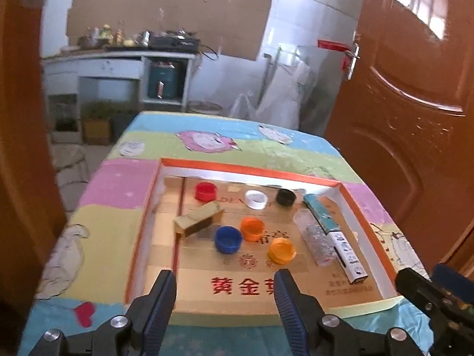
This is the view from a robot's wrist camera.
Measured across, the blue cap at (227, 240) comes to 29 millimetres.
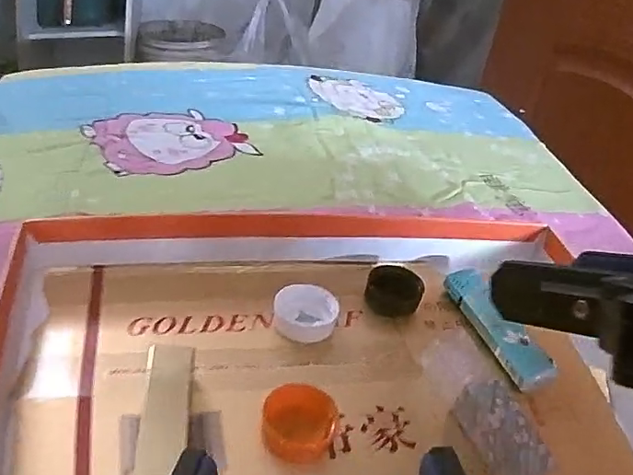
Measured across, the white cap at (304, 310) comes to 31 millimetres.
